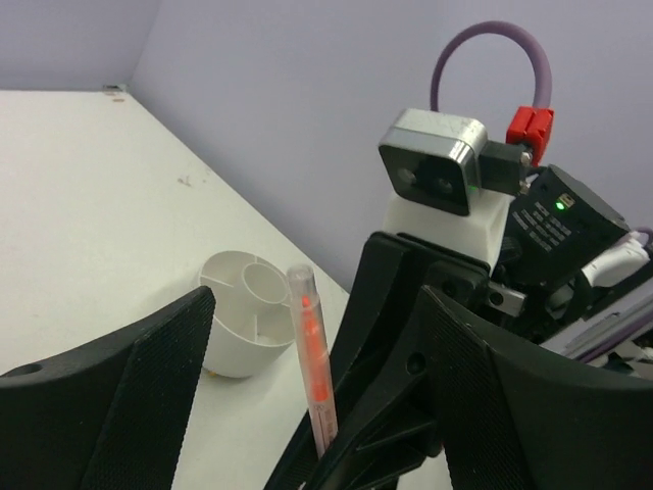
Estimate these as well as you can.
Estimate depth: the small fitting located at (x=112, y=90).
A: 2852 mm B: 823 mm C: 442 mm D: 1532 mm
B
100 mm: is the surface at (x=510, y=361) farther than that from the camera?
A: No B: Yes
A
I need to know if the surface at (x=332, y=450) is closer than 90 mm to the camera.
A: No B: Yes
A
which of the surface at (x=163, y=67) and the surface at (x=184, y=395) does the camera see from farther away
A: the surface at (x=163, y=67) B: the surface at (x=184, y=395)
A
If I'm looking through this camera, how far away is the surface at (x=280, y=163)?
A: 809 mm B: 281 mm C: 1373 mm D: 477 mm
A
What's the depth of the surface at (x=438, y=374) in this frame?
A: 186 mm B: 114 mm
B
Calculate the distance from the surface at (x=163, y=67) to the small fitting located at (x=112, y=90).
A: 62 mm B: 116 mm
B
